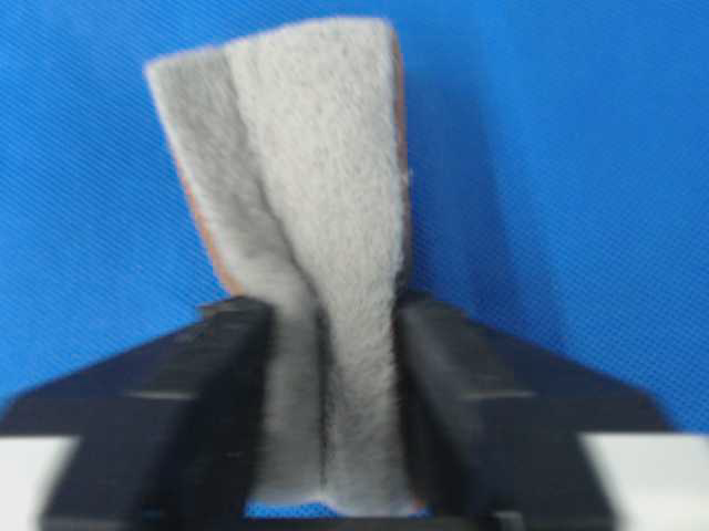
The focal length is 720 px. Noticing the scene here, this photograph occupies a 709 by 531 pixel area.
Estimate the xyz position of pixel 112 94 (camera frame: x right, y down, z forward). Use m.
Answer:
(-0.058, -0.045, 0.177)

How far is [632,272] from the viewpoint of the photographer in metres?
0.167

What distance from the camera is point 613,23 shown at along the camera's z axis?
0.574ft

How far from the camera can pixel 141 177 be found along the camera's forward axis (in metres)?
0.174

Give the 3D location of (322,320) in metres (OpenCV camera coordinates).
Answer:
(-0.006, 0.009, 0.153)

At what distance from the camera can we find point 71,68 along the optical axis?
0.586 ft

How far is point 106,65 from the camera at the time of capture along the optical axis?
178mm

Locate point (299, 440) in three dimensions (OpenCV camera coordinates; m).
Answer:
(-0.011, 0.035, 0.155)

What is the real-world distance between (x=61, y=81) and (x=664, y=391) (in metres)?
0.162

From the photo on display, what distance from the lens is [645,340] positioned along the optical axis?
166 mm

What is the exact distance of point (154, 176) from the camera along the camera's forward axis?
0.570 ft

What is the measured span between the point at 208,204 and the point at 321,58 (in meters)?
0.039

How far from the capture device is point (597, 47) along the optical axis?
174 millimetres

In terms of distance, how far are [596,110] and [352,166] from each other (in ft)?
0.213

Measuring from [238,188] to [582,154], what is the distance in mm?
81

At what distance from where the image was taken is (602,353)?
0.166 meters

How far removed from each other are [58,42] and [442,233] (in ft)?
0.351
